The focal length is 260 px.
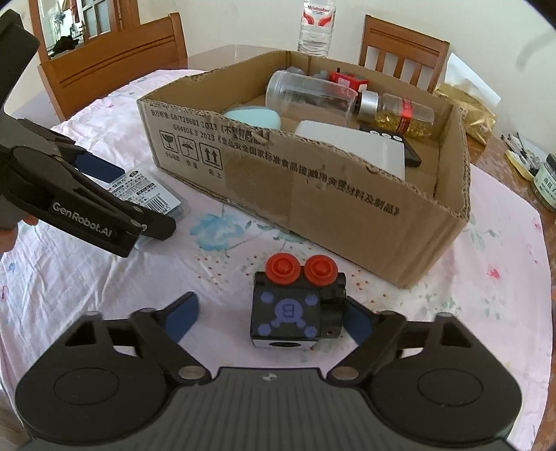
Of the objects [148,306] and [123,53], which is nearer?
[148,306]

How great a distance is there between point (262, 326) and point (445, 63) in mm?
1253

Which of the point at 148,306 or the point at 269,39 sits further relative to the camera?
the point at 269,39

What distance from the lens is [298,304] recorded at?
0.389 feet

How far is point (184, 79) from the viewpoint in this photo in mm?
201

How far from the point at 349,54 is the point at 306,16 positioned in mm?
828

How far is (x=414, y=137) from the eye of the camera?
25.5 centimetres

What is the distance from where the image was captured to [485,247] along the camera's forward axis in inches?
7.20

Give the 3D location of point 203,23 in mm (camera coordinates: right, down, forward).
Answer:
(-409, -1323, 1150)

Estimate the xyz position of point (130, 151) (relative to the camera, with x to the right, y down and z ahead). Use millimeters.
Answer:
(-154, -96, 247)

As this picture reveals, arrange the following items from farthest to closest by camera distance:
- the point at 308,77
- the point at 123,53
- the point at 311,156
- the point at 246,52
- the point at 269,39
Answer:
1. the point at 269,39
2. the point at 246,52
3. the point at 123,53
4. the point at 308,77
5. the point at 311,156

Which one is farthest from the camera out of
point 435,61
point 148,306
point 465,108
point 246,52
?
point 435,61

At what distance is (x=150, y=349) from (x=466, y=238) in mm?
252

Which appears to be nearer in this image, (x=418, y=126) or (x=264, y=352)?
(x=264, y=352)

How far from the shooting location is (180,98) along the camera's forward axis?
209 mm

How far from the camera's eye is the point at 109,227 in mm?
102

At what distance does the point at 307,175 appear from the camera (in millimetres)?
136

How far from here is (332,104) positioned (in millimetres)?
232

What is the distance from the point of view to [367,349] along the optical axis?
6.6 cm

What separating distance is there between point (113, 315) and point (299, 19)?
4.571 ft

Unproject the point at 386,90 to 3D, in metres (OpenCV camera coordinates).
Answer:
(0.149, -0.187, 0.265)

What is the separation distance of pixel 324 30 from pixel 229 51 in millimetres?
296

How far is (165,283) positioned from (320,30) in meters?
0.48
